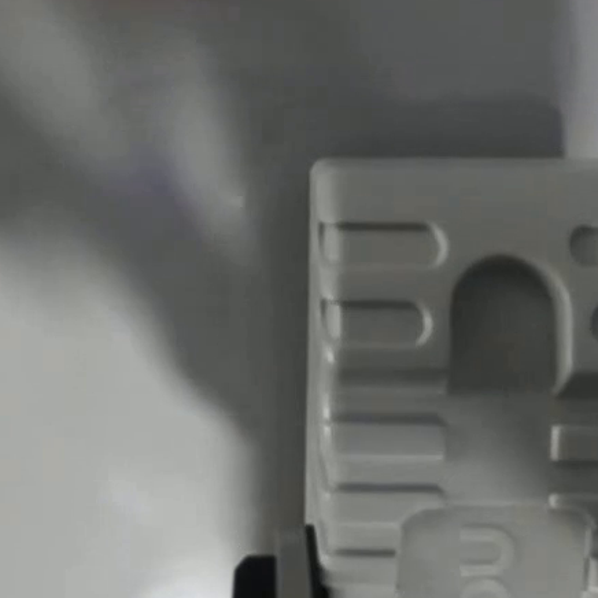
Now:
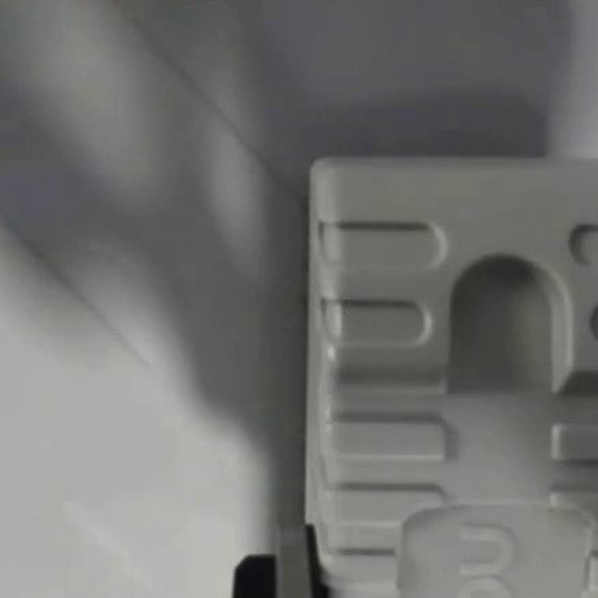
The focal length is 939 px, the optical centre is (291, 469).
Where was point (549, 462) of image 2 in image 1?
moved
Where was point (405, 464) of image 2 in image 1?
moved
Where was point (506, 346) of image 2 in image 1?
moved
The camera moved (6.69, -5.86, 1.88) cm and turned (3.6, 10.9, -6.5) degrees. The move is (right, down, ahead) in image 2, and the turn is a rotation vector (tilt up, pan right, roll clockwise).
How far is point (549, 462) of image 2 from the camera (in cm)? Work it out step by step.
In image 1: it moved, so can't triangulate
Depth by eye ~ 14.5 cm
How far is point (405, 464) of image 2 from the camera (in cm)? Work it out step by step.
In image 1: it moved, so can't triangulate
Depth by eye ~ 14.3 cm
